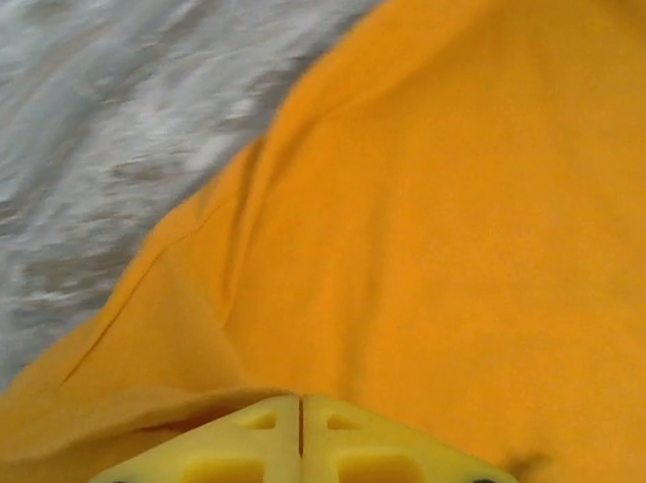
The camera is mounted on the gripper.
<question>Let me know whether the spot at (397, 4) is farther from the camera than 17 centimeters.
A: Yes
B: No</question>
<answer>A</answer>
<question>Estimate depth: the shirt at (463, 211).
A: 14.1 centimeters
B: 49.8 centimeters
C: 26.5 centimeters</question>
<answer>C</answer>
<question>Find which of the spot at (207, 241) and the spot at (543, 57) lies farther from the camera.
A: the spot at (207, 241)
B: the spot at (543, 57)</question>
<answer>B</answer>
<question>Straight-line distance, the spot at (207, 241) to the shirt at (463, 211)?
A: 20.2 centimeters
B: 7.6 centimeters
C: 12.4 centimeters
D: 4.7 centimeters</question>
<answer>C</answer>
<question>what is distance of the spot at (402, 62) to the camera
A: 30.0 centimeters
B: 15.1 centimeters
C: 59.5 centimeters
D: 118.2 centimeters</question>
<answer>A</answer>
<question>dist the spot at (631, 341) to the spot at (397, 4)?
A: 37.0 centimeters
B: 11.5 centimeters
C: 20.6 centimeters</question>
<answer>C</answer>
<question>I want to know how far the spot at (631, 341) is from the camera.
A: 23.9 centimeters
B: 43.7 centimeters</question>
<answer>A</answer>
<question>For the log: distance between the spot at (543, 57) and the spot at (402, 62)?
A: 31.2 centimeters
B: 16.0 centimeters
C: 4.2 centimeters
D: 8.2 centimeters</question>
<answer>D</answer>
